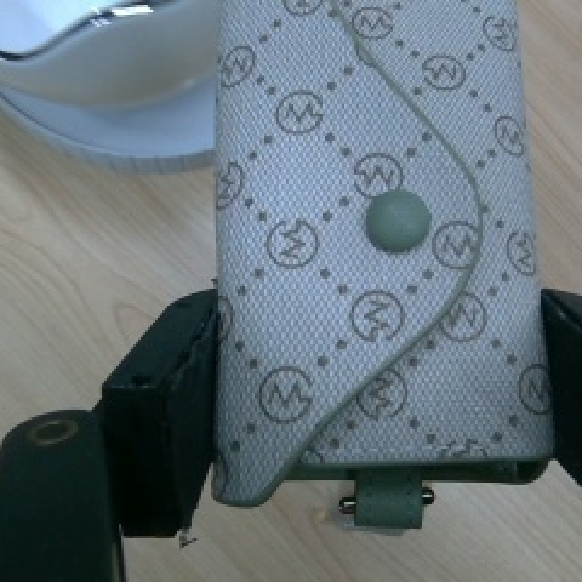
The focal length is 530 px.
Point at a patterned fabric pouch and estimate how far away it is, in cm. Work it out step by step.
Pixel: (377, 229)
Edges: (219, 263), (534, 263)
Span in the image = 534 − 219 = 315 px
Real span ≈ 5.3 cm
Depth = focal length × real span ÷ span in the image = 530 × 5.3 ÷ 315 = 8.9 cm
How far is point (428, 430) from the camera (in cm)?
8.2
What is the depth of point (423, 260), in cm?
8.5
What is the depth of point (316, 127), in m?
0.088
